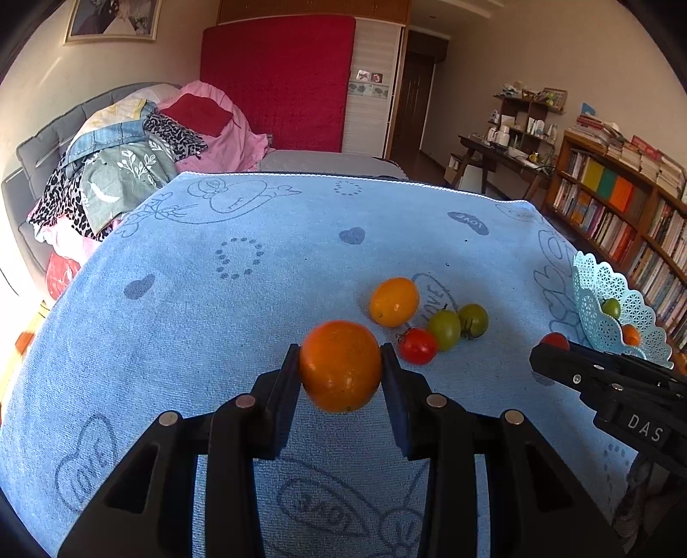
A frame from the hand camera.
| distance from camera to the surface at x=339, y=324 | 11.4cm |
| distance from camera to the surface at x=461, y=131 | 307.6cm |
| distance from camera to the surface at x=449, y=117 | 342.4cm |
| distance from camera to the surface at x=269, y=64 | 208.8cm |
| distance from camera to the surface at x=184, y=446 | 5.9cm |
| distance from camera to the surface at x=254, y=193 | 36.4cm |
